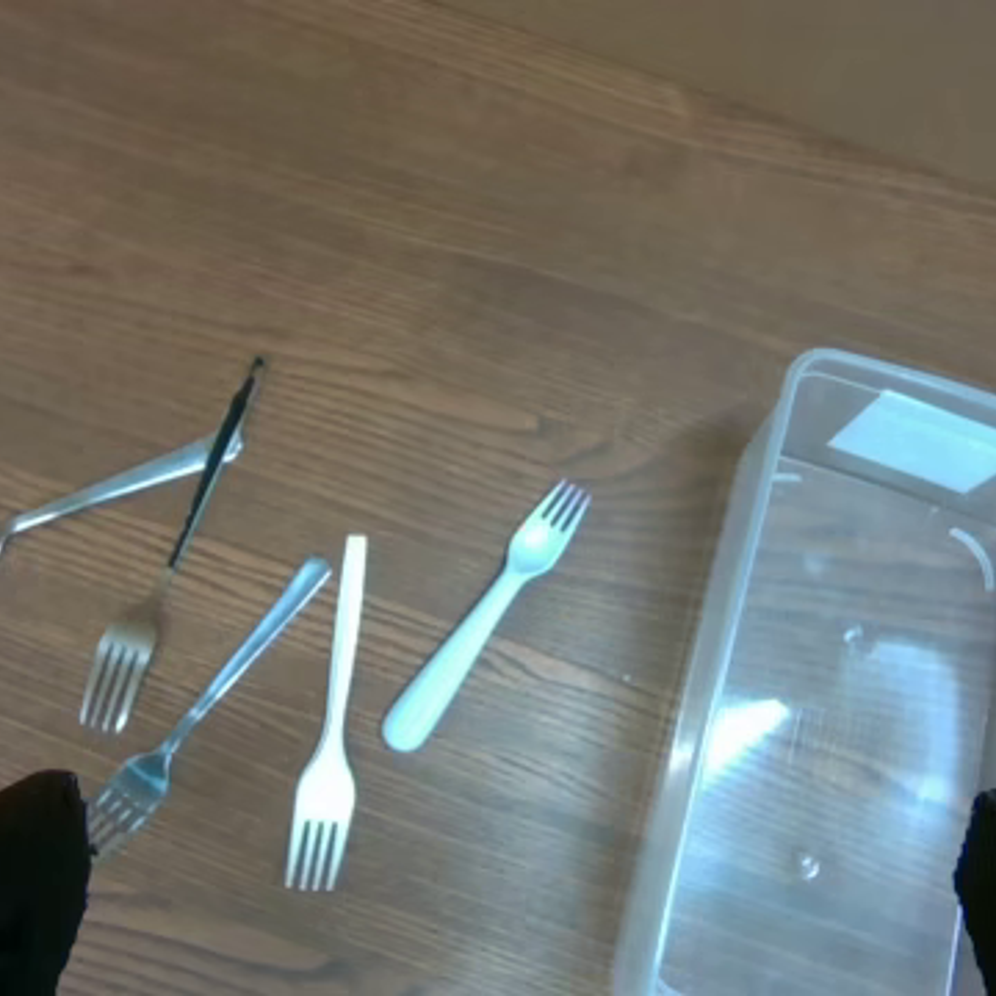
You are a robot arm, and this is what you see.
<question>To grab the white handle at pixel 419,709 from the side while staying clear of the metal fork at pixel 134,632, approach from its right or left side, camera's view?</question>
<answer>right</answer>
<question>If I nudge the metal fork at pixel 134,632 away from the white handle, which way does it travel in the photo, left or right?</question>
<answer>left</answer>
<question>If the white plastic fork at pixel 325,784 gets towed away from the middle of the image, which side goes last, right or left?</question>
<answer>right</answer>
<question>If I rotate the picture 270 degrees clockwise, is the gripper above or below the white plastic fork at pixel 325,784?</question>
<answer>above</answer>
